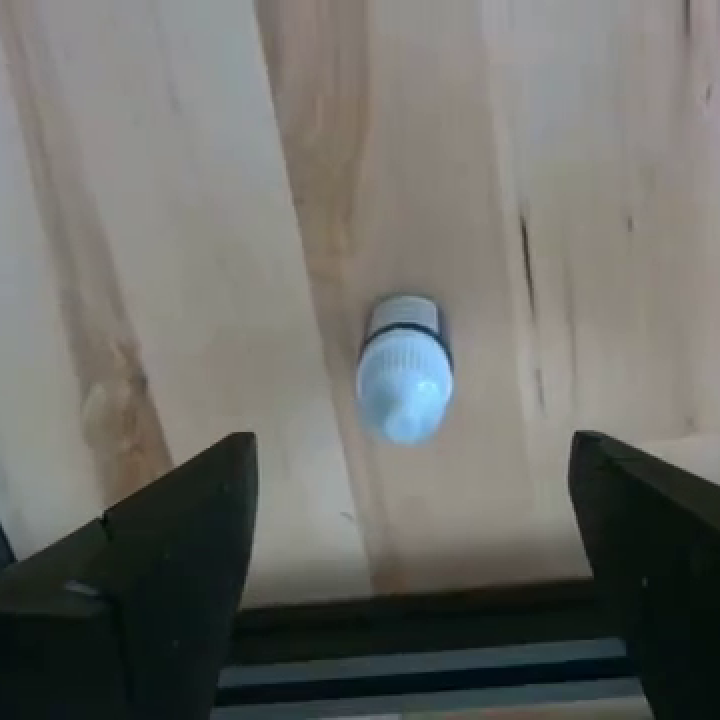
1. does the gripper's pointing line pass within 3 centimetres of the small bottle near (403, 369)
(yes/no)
yes
